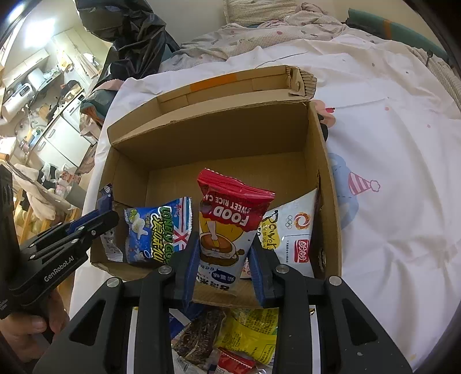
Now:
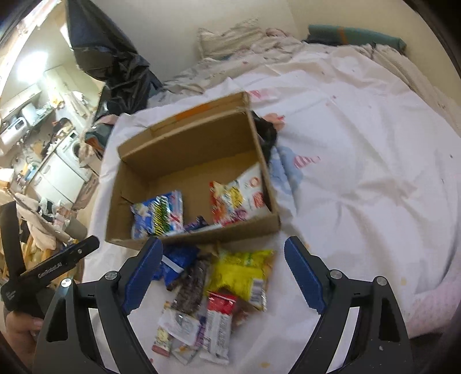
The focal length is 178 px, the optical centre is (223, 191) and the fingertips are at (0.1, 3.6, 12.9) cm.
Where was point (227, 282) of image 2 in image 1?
[245, 348]
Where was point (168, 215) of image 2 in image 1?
[171, 232]
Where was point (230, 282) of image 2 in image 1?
[249, 349]
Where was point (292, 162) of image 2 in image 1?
[346, 182]
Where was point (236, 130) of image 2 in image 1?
[284, 125]
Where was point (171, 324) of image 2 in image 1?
[175, 367]
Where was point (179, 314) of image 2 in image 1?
[183, 360]
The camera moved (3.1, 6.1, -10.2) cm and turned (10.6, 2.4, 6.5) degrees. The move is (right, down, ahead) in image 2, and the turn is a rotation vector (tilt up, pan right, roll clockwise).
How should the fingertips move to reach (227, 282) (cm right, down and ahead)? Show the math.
In image 1: (245, 348)
Lens distortion: too large to triangulate
Depth ≈ 19.6 cm
Right of the camera ≈ 0.5 cm
Down from the camera ≈ 11.0 cm
From the fingertips = (right, down, depth) - fingertips = (0.5, 11.0, 19.6) - (0.1, 3.6, 12.9) = (0.4, 7.4, 6.7) cm
Between the fingers? no
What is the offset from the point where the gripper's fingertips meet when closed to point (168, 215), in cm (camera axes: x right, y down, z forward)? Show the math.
In image 1: (171, 232)
Lens distortion: small
Without the rotation = (171, 232) rotated by (-10.6, -2.4, -6.5) degrees = (166, 276)
Shift in y = 276 - 215 = 61 px
Pixels from centre = 276 - 191 = 85 px
Depth = (focal length × move down - pixels from centre × move ahead) / shift = (178 × 6.1 - 85 × (-10.2)) / 61 = (1085.8 - (-867)) / 61 = 1952.8 / 61 = 32.0 cm
Right of the camera ≈ -10.3 cm
Down from the camera ≈ 4.4 cm
From the fingertips = (right, down, depth) - fingertips = (-10.3, 4.4, 32.0) - (0.1, 3.6, 12.9) = (-10.4, 0.8, 19.1) cm
Between the fingers? no
